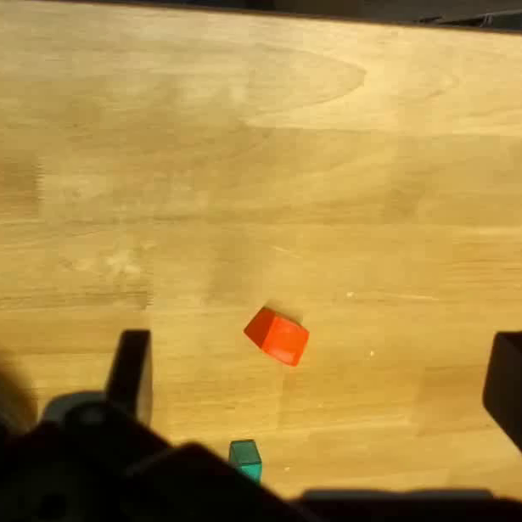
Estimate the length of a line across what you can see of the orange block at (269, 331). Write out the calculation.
Real size ≈ 5.1 cm
Endpoints: (250, 322), (303, 349)
Size in the image = √((303 - 250)² + (349 - 322)²) = 59 px
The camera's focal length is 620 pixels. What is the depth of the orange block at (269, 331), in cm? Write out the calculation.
Depth = focal length · real size / size in the image = 620 · 5.1 / 59 = 53.6 cm
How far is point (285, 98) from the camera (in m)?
0.434
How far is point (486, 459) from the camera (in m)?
0.715
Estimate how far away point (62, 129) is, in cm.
41.6
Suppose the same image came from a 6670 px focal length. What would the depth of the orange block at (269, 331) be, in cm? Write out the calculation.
Depth = focal length · real size / size in the image = 6670 · 5.1 / 59 = 576.6 cm
